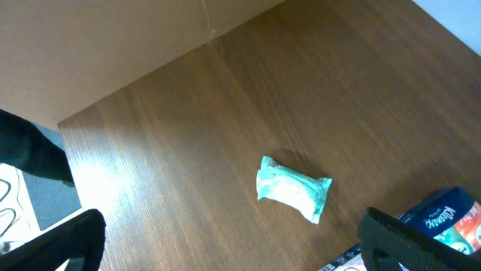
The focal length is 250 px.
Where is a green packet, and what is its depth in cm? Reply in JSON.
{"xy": [284, 185], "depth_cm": 38.9}
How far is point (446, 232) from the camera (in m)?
0.32
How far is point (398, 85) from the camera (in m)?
0.47
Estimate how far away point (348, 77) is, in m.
0.48
